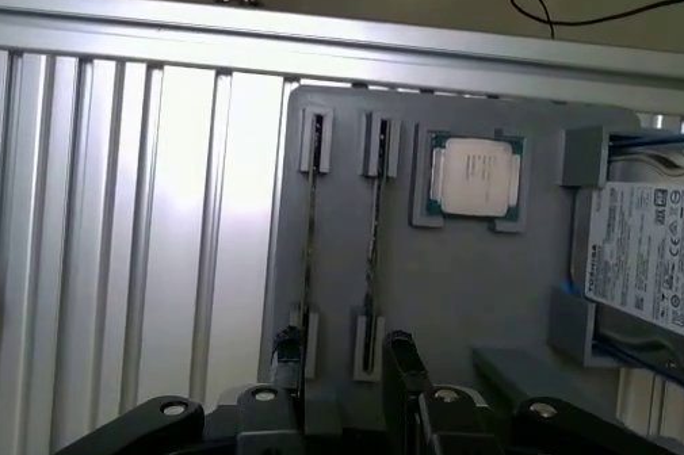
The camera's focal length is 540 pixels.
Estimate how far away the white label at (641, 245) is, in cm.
24.8
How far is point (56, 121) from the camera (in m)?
0.303
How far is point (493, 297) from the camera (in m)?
0.305
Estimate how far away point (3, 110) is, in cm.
30.1
